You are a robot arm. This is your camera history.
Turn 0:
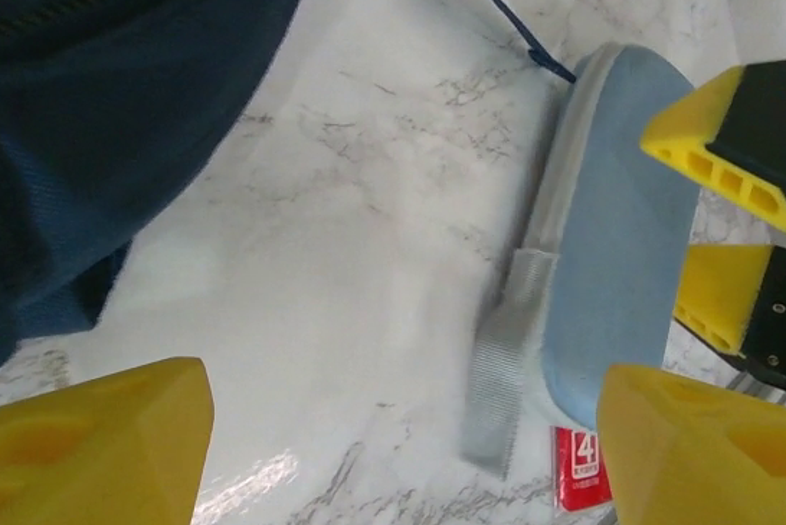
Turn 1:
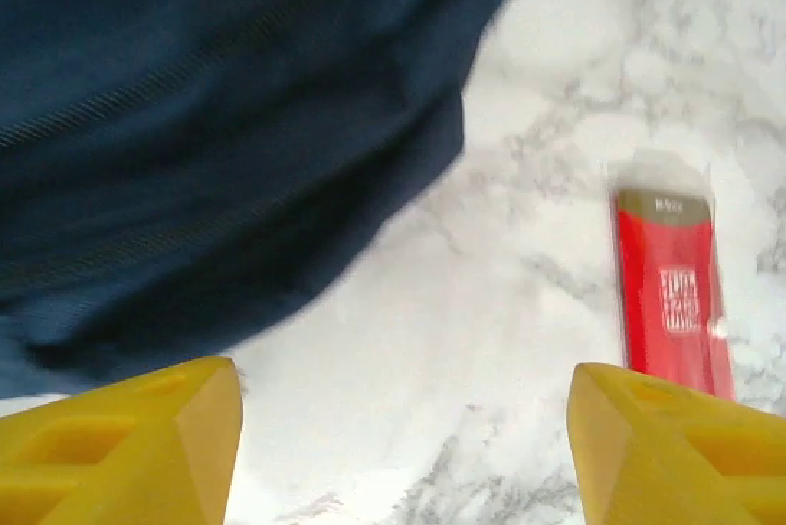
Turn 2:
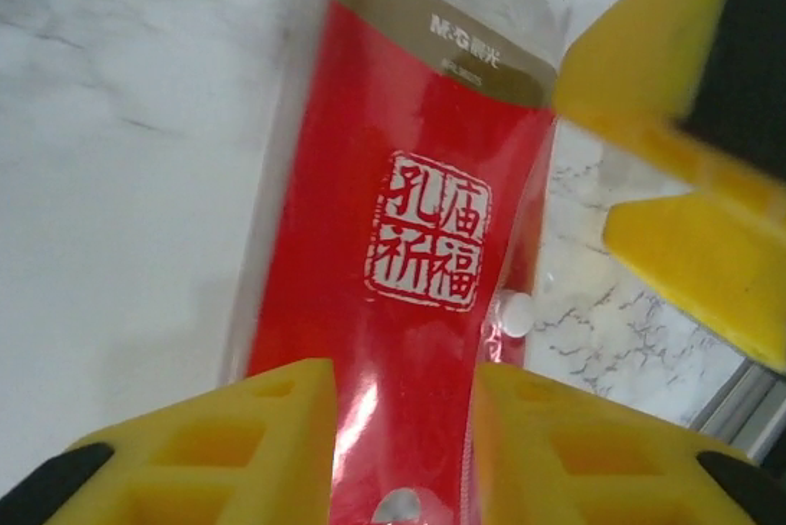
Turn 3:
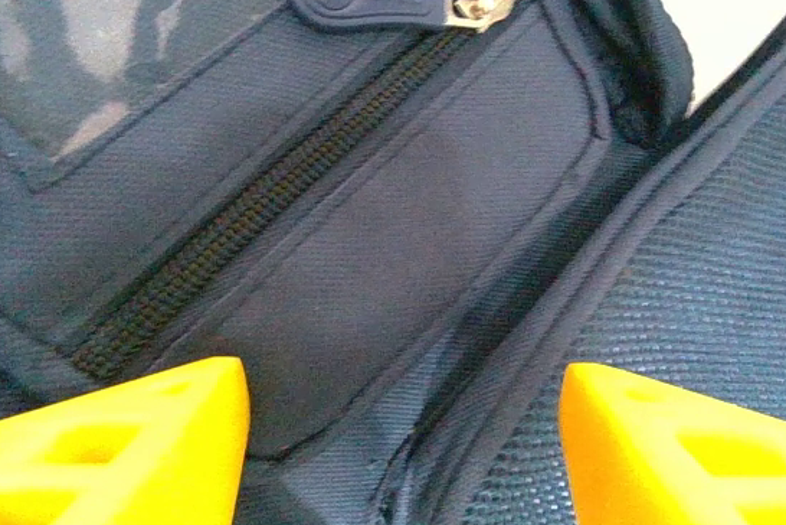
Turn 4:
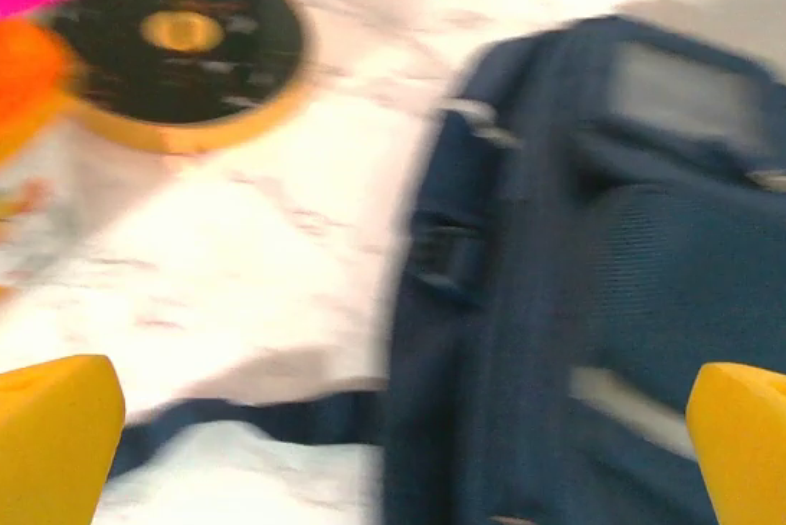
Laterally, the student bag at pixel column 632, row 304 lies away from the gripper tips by eight centimetres right.
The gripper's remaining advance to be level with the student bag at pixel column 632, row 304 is nine centimetres.
